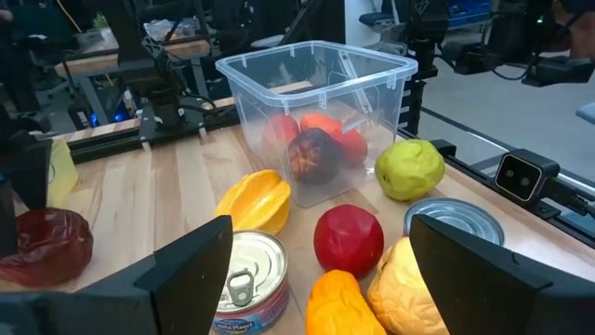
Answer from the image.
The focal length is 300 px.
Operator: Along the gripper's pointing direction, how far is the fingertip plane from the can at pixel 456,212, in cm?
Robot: 17.1cm.
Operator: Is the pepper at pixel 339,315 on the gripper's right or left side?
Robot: Right.
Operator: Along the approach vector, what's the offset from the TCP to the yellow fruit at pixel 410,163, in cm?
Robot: 21.9cm.
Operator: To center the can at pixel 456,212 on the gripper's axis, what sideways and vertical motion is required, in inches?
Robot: 5.7in right, 3.4in down.
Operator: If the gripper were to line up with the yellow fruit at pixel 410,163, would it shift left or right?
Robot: Right.
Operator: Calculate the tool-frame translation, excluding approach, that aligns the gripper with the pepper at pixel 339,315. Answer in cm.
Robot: 1.7cm right, 10.7cm down.
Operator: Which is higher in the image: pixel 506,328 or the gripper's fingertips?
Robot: The gripper's fingertips.
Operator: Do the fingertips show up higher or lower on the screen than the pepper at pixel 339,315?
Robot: Higher.
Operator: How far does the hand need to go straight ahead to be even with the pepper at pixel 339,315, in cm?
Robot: 6.1cm.
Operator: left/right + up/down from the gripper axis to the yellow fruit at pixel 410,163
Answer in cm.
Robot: 11.2cm right, 5.1cm down.
